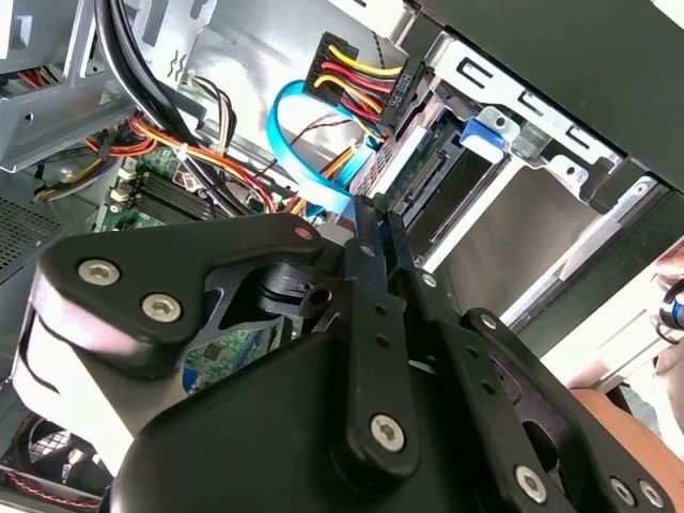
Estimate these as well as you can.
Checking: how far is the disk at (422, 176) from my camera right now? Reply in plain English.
The distance from the camera to the disk at (422, 176) is 17.7 centimetres.

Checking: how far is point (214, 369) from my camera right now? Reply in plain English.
The distance from the camera to point (214, 369) is 43.2 centimetres.

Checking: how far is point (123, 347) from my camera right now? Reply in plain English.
The distance from the camera to point (123, 347) is 6.7 centimetres.

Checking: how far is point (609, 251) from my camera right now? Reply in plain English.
The distance from the camera to point (609, 251) is 16.6 centimetres.

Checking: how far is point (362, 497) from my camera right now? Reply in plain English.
The distance from the camera to point (362, 497) is 6.1 centimetres.

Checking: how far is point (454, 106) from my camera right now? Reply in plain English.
The distance from the camera to point (454, 106) is 16.5 centimetres.

